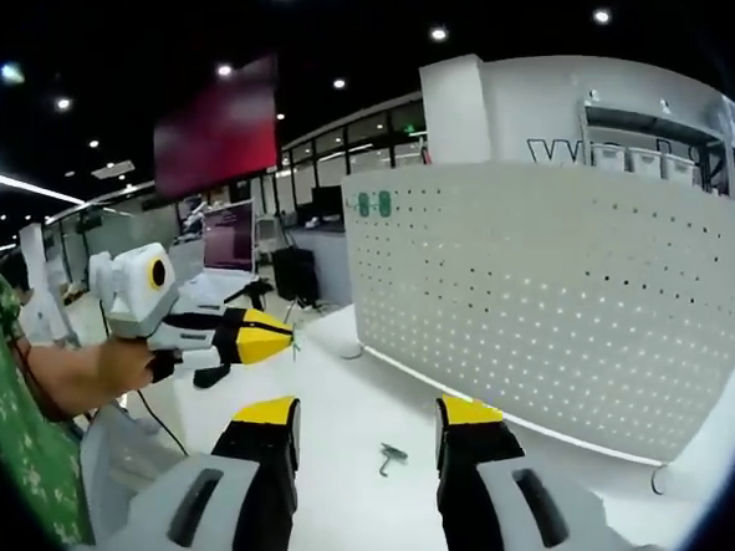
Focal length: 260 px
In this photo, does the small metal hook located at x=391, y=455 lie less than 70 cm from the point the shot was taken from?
Yes
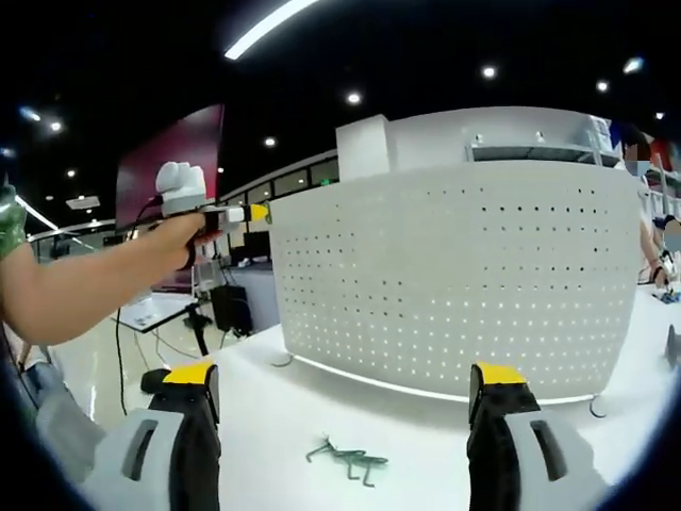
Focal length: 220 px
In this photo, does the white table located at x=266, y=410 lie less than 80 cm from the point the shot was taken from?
Yes
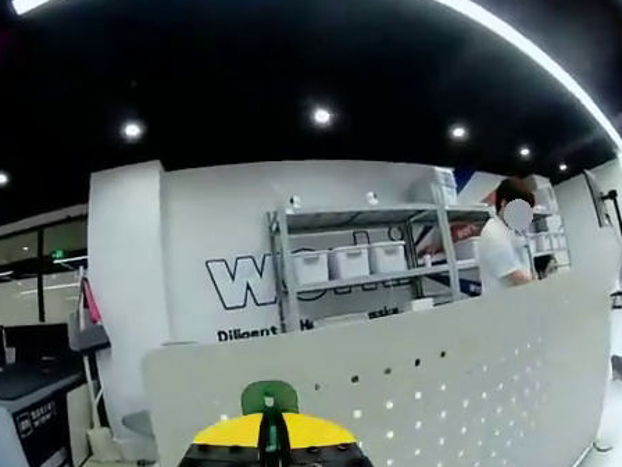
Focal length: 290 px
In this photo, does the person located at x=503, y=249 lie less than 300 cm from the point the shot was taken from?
Yes
